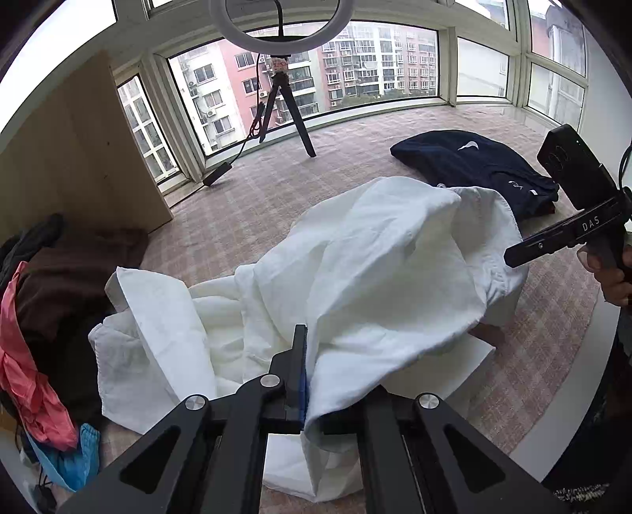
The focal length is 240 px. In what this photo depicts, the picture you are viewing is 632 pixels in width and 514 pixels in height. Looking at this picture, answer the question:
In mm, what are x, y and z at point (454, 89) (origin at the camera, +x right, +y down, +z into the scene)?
(524, -659, 595)

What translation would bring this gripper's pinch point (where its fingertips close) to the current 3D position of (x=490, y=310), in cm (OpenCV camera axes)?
(15.1, 0.1, 3.2)

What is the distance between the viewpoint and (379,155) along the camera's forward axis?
0.43 metres

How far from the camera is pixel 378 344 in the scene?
0.290 ft

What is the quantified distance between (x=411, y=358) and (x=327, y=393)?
0.03 meters

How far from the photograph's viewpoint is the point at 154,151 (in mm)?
432

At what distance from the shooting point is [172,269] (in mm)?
322

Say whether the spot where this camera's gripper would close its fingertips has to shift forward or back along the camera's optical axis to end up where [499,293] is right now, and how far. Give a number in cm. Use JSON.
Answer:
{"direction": "forward", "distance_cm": 2.6}

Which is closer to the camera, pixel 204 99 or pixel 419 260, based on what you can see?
pixel 419 260

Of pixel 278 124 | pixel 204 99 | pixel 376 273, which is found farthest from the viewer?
pixel 278 124

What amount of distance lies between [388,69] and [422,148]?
45.6cm

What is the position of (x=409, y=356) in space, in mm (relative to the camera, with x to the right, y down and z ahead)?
(36, 33, 81)

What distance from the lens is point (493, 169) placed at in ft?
1.03

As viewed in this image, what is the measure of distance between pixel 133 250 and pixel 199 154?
0.28 m

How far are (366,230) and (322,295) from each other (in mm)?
40

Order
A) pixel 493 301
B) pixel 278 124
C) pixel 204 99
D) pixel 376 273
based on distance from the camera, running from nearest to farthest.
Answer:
pixel 376 273 → pixel 493 301 → pixel 204 99 → pixel 278 124

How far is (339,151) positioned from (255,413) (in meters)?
0.49

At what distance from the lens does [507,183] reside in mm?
288

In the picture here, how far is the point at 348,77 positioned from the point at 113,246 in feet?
2.32

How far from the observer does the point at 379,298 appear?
10.0 centimetres

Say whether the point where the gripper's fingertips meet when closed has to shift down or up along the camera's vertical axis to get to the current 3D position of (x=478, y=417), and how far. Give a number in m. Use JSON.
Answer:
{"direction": "down", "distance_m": 0.096}

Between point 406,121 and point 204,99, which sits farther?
point 406,121

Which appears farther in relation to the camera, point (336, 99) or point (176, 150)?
point (336, 99)

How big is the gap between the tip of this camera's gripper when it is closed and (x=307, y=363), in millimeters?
37

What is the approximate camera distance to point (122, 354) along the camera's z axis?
20.3 cm

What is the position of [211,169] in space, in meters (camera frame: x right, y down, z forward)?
(-0.241, -0.235, 0.508)

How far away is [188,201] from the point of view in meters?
0.44
